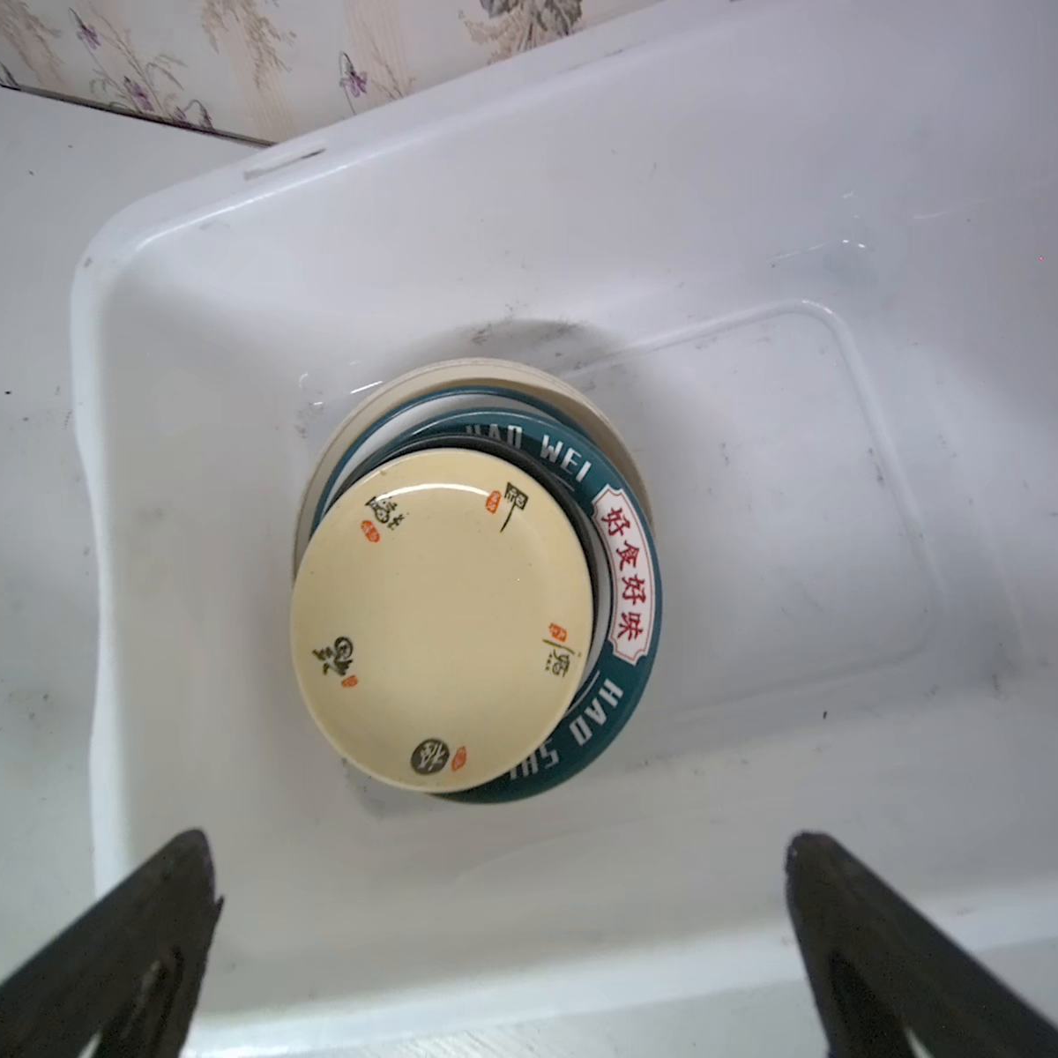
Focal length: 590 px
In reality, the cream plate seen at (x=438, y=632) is 151 millimeters wide.
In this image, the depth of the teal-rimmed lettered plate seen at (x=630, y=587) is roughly 275 millimeters.
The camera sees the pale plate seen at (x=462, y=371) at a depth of 323 millimeters.
